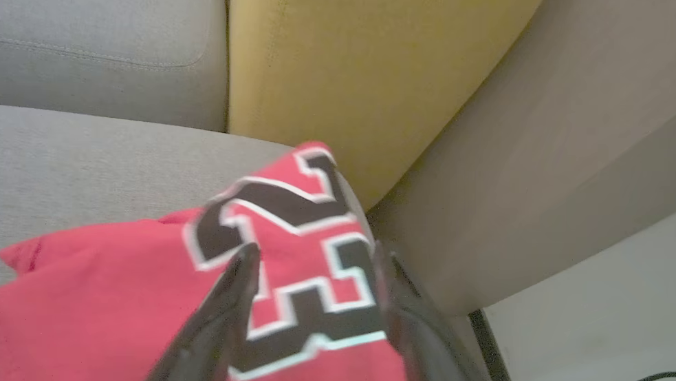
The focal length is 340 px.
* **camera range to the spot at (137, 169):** 0.30 m
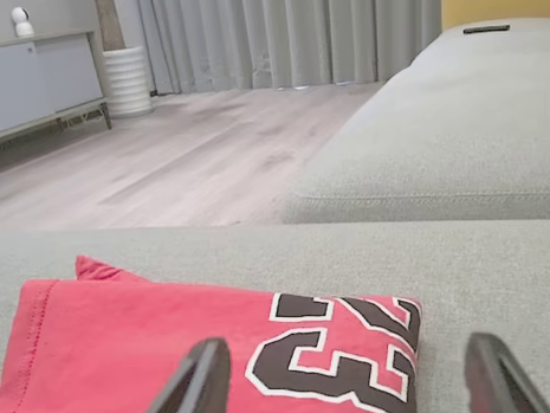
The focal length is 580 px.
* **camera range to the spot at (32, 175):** 2.53 m
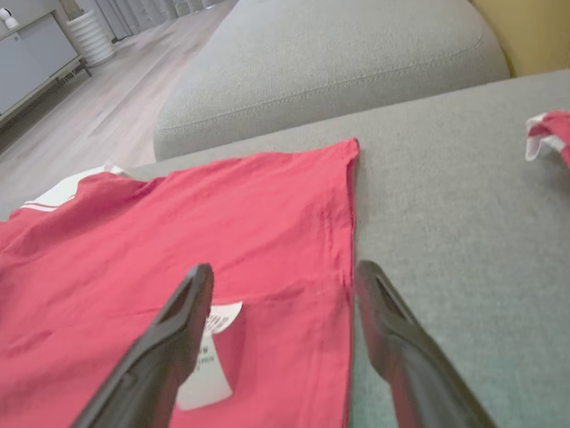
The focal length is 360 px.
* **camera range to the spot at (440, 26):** 0.51 m
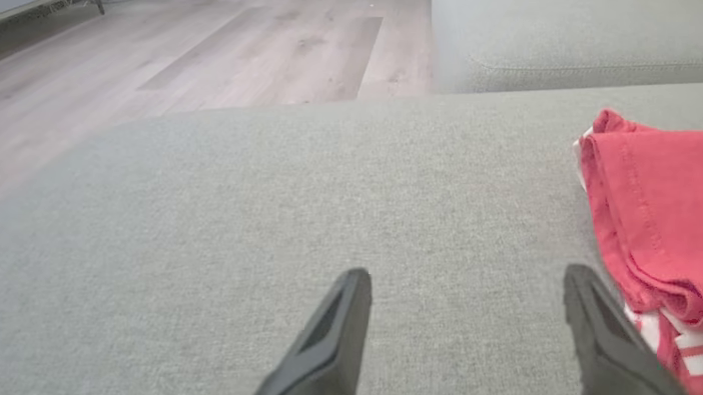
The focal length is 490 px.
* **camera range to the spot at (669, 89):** 0.41 m
